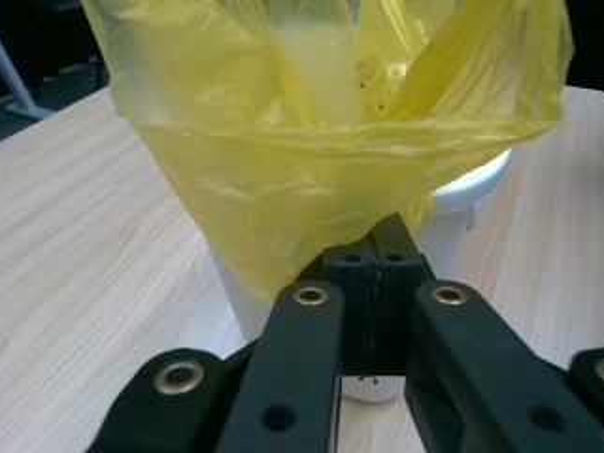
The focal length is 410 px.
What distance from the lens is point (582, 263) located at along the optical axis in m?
0.282

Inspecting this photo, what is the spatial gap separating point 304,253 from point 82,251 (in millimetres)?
276

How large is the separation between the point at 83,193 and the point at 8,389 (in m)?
0.188

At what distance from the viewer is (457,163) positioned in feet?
0.314

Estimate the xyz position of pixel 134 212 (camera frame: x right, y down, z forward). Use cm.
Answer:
(-14.2, -1.2, 35.7)

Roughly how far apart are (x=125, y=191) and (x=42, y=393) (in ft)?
0.619

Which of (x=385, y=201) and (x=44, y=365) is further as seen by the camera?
(x=44, y=365)

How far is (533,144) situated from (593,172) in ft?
0.200

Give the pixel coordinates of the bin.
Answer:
(474, 189)

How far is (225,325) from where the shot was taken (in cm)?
26.5

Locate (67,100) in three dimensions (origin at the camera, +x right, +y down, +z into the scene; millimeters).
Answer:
(-1167, -625, 2090)

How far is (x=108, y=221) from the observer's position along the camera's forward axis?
350 mm

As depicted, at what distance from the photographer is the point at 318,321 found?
0.070 metres

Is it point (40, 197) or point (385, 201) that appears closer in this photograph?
point (385, 201)

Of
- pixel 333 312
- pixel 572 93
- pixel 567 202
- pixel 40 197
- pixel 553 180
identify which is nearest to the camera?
pixel 333 312

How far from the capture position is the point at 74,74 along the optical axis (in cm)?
232.6

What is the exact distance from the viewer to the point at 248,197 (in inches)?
3.95

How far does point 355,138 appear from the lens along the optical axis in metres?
0.094
